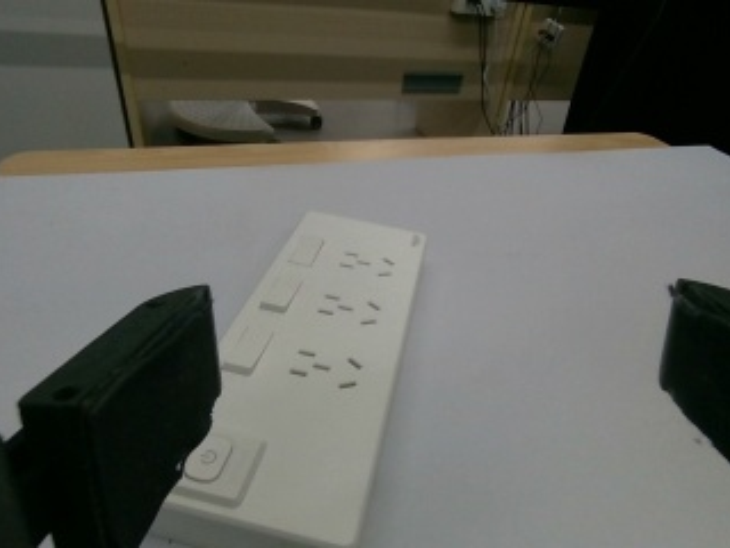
(1) Which is the more faraway one, point (153, 58) or point (393, 503)?
A) point (153, 58)
B) point (393, 503)
Solution: A
(2) Estimate the distance from the camera to point (35, 382).
A) 43 cm
B) 14 cm
C) 24 cm
Solution: C
(3) Please estimate how far point (393, 503) lies from point (35, 382).
A) 12 cm
B) 18 cm
Solution: B
